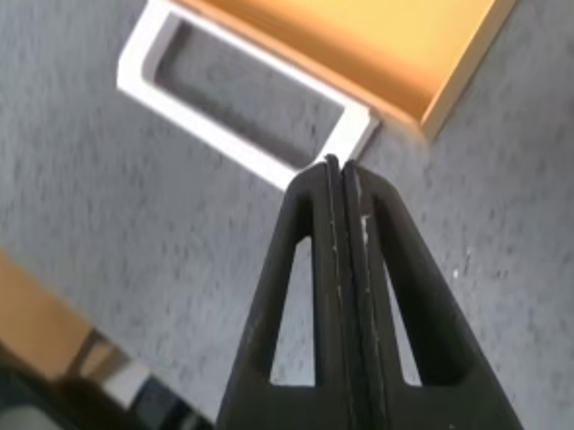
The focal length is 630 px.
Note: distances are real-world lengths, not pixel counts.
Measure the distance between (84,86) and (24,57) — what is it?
53mm

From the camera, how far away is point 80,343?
42.8cm

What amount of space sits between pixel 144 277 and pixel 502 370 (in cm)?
20.8

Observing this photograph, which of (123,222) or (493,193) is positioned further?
(123,222)

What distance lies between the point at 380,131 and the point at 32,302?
0.263m

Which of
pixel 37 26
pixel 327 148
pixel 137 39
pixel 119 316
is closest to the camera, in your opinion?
pixel 327 148

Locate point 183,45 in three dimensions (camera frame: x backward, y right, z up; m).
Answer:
(-0.387, -0.063, 0.103)

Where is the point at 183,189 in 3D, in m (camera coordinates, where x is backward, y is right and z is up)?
(-0.378, -0.061, 0.015)

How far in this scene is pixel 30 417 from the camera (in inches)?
17.37

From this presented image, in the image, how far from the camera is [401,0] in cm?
35.0

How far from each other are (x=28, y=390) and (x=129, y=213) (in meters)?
0.170

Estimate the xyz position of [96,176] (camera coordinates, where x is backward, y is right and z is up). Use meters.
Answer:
(-0.396, -0.119, 0.024)

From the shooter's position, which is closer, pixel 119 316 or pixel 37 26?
pixel 119 316

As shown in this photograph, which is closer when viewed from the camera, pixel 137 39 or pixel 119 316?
pixel 137 39

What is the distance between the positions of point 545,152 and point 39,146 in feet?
1.003

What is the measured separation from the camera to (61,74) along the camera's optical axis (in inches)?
16.16

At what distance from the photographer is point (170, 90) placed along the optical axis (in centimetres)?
38.7

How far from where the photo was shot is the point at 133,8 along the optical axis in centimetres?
40.0

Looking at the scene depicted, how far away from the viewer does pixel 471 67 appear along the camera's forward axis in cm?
31.7

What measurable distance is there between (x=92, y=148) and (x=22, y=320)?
0.146 meters

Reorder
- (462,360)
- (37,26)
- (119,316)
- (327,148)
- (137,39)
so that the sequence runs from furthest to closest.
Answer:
1. (37,26)
2. (119,316)
3. (137,39)
4. (327,148)
5. (462,360)

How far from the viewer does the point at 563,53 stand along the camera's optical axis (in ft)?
1.067

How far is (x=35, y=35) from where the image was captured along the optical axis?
41.9cm
